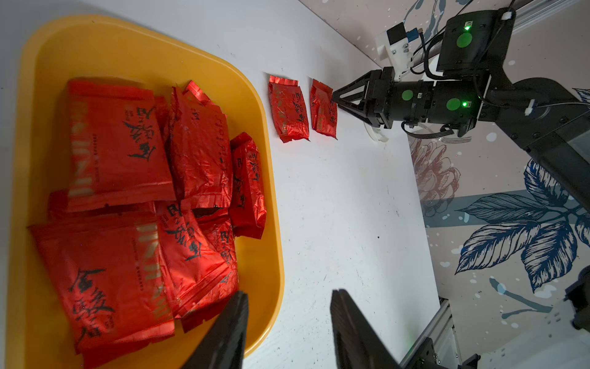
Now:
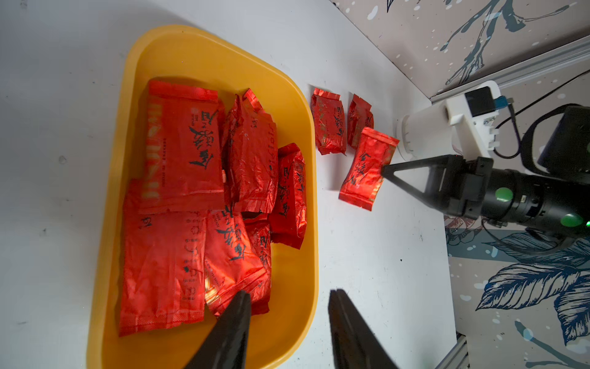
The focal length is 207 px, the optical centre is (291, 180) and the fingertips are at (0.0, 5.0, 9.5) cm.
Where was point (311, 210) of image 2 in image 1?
[269, 198]
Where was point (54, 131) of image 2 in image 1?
out of view
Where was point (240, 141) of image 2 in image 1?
[179, 135]
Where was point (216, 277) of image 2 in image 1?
[173, 279]
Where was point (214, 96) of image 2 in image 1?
[148, 92]
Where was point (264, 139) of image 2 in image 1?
[211, 131]
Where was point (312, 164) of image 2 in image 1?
[266, 151]
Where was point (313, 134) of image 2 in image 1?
[266, 121]
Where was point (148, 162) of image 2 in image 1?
[76, 158]
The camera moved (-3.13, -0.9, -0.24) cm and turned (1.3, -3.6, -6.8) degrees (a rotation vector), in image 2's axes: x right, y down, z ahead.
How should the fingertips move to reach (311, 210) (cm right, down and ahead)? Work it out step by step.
Match in image 1: (269, 198)
Lens distortion: small
Corrected for the turn = (269, 198) rotated by (-1.3, 3.6, 6.8) degrees = (280, 201)
Shift in x = 280 - 311 = -31 px
Pixels from centre = 280 - 291 = -11 px
Depth = (focal length * move right - pixels from centre * move ahead) / shift = (207 * (-3.13) - (-11) * (-0.24)) / (-31) = (-647.91 - 2.64) / (-31) = -650.55 / (-31) = 21.0 cm
Right of the camera ~ 2.0 cm
Down from the camera ~ 2.8 cm
Offset = (right, down, depth) - fingertips = (2.0, 2.8, 21.0) - (0.0, 5.0, 9.5) = (2.0, -2.2, 11.5) cm
Would closing now pinch that exact spot? no
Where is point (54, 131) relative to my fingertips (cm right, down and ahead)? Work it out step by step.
Match in image 1: out of view, so can't triangulate
Estimated depth ~ 15.0 cm
Right of the camera ~ -17.3 cm
Down from the camera ~ -3.4 cm
Offset = (right, down, depth) - fingertips = (-17.3, -3.4, 15.0) - (0.0, 5.0, 9.5) = (-17.3, -8.4, 5.5) cm
Would closing now pinch that exact spot? no
